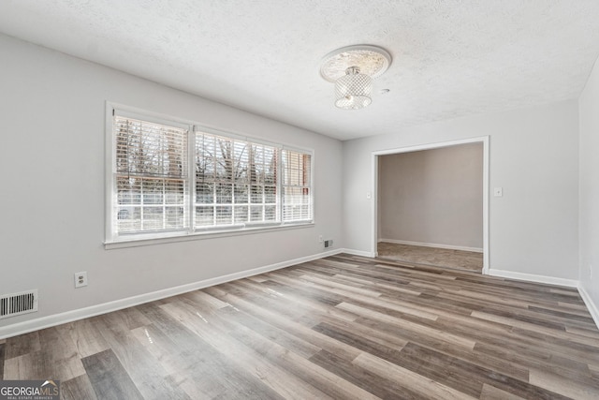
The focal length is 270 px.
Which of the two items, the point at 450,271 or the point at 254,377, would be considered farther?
the point at 450,271

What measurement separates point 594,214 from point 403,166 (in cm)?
470

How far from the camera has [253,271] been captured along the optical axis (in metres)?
3.99

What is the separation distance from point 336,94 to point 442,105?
6.39ft

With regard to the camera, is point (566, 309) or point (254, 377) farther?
point (566, 309)

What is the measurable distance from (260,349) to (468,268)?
12.9 ft

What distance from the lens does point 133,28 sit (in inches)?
82.2

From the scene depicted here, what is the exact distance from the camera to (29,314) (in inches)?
89.0

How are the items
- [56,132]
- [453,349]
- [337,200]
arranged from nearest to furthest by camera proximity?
[453,349] < [56,132] < [337,200]

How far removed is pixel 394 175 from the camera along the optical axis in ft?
24.0

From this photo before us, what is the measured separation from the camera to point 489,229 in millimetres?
4023

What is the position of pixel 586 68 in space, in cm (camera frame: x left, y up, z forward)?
(-287, 131, 266)

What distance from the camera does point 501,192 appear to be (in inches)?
155

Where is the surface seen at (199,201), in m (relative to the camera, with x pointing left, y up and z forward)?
(1.27, -0.02, 3.39)

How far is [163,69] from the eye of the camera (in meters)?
2.73

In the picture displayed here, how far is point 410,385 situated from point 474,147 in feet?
19.5

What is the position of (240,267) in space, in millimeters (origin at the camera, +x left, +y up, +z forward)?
(859, -974, 3842)

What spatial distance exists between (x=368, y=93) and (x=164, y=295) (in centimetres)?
310

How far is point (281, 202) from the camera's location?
4.48 m

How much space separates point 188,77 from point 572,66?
3.88 meters

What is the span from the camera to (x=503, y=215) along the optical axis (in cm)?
393

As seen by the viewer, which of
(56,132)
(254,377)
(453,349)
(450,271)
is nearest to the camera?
(254,377)

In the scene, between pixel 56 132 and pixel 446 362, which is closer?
pixel 446 362
